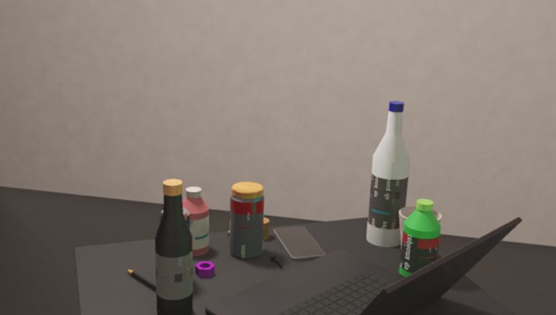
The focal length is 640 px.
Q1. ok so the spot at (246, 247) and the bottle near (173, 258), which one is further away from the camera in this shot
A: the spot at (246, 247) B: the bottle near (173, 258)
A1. A

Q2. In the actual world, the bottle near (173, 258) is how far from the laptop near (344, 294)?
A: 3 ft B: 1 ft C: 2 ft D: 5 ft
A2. B

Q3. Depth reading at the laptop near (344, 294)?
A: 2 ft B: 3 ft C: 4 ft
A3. C

